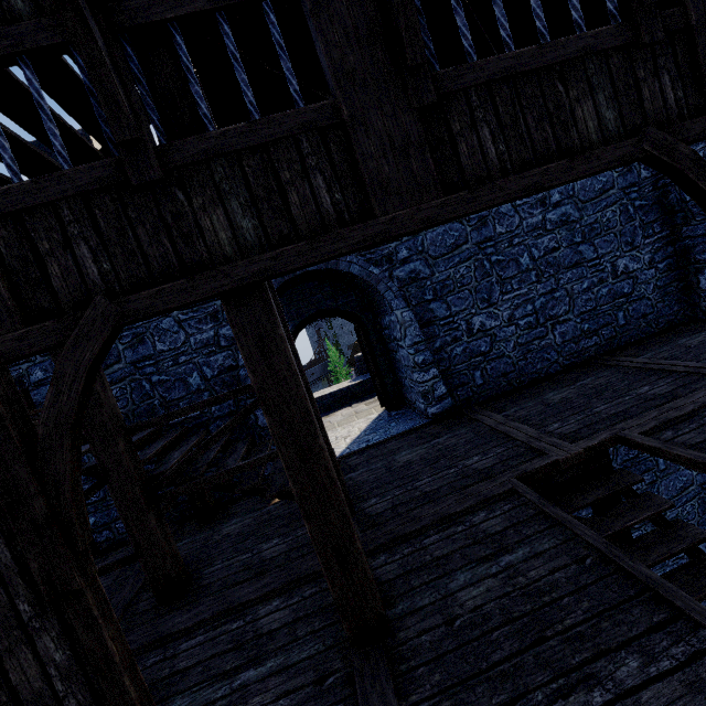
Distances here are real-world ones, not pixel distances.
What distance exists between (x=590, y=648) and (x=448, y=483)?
2.51m

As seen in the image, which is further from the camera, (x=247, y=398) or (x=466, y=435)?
(x=247, y=398)

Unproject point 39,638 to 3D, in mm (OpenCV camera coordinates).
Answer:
(-2162, 1964, 2432)

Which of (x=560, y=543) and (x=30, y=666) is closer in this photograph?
(x=30, y=666)

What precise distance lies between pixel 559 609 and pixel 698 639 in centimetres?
76

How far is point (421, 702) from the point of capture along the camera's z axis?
2.35 m

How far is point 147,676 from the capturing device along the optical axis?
10.9 feet

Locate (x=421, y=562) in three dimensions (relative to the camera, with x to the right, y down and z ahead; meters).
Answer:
(0.70, 2.11, 3.57)

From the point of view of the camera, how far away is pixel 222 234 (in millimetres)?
2482

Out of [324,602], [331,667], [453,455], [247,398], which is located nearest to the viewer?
[331,667]

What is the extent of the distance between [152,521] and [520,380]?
22.8 ft

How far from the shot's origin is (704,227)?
23.9ft

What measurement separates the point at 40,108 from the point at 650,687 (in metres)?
5.13

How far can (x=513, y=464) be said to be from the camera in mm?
4727

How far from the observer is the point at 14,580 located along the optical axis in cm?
239

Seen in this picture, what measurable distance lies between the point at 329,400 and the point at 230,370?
16.7ft

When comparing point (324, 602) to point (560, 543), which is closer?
point (560, 543)

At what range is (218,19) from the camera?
7.95 ft

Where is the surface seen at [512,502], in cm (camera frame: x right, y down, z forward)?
(180, 169, 399)

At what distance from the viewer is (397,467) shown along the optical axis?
19.0 ft

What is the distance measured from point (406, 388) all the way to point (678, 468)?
6575mm

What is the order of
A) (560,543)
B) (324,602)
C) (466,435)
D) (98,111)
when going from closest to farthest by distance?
(98,111) < (560,543) < (324,602) < (466,435)

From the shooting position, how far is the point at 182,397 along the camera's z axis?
6586mm
